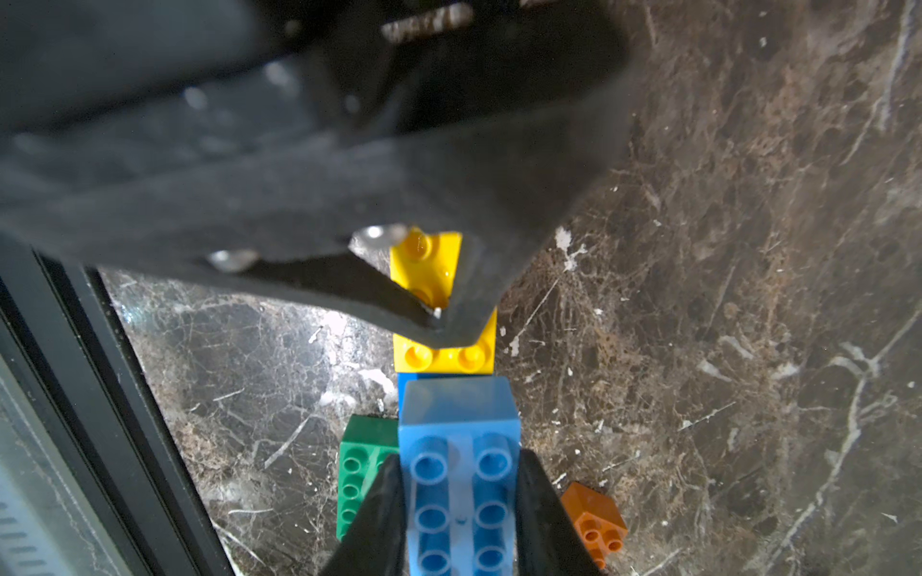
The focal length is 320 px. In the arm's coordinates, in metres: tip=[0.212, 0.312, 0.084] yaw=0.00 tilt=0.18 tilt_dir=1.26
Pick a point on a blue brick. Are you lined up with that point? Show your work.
Blue brick: at (459, 433)
Going straight down, the gripper lands at: (461, 472)
Offset right in the picture ≈ -0.001 m
Offset up in the picture ≈ 0.017 m
Picture right, in the arm's axes = (cos(yaw), sin(yaw)) = (cos(0.00), sin(0.00)) = (1.000, 0.000)
Picture up, in the arm's axes = (-sin(yaw), cos(yaw)) = (0.000, 1.000)
Move = offset right × picture right + offset up × picture up = -0.001 × (1.000, 0.000) + 0.017 × (0.000, 1.000) = (-0.001, 0.017) m
Target = tip + move = (0.212, 0.312) + (-0.001, 0.017) = (0.211, 0.329) m
Distance to move = √((-0.001)² + 0.017²) = 0.017 m
Lined up (within 0.02 m)? 0.017 < 0.02, so yes
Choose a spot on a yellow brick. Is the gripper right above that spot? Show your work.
Yellow brick: at (424, 258)
Going straight down, the gripper lands at: (461, 472)
Offset right in the picture ≈ -0.010 m
Offset up in the picture ≈ 0.056 m
Picture right, in the arm's axes = (cos(yaw), sin(yaw)) = (cos(0.00), sin(0.00)) = (1.000, 0.000)
Picture up, in the arm's axes = (-sin(yaw), cos(yaw)) = (0.000, 1.000)
Move = offset right × picture right + offset up × picture up = -0.010 × (1.000, 0.000) + 0.056 × (0.000, 1.000) = (-0.010, 0.056) m
Target = tip + move = (0.212, 0.312) + (-0.010, 0.056) = (0.202, 0.368) m
Distance to move = √((-0.010)² + 0.056²) = 0.057 m
Lined up (within 0.02 m)? 0.057 ≥ 0.02, so no
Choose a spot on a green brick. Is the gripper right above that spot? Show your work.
Green brick: at (370, 438)
Going straight down, the gripper lands at: (461, 472)
Offset right in the picture ≈ -0.042 m
Offset up in the picture ≈ -0.041 m, after correcting for the viewing angle (in raw pixels, the point is above the landing spot)
Picture right, in the arm's axes = (cos(yaw), sin(yaw)) = (cos(0.00), sin(0.00)) = (1.000, 0.000)
Picture up, in the arm's axes = (-sin(yaw), cos(yaw)) = (0.000, 1.000)
Move = offset right × picture right + offset up × picture up = -0.042 × (1.000, 0.000) + (-0.041) × (0.000, 1.000) = (-0.042, -0.041) m
Target = tip + move = (0.212, 0.312) + (-0.042, -0.041) = (0.170, 0.271) m
Distance to move = √((-0.042)² + (-0.041)²) = 0.059 m
Lined up (within 0.02 m)? 0.059 ≥ 0.02, so no
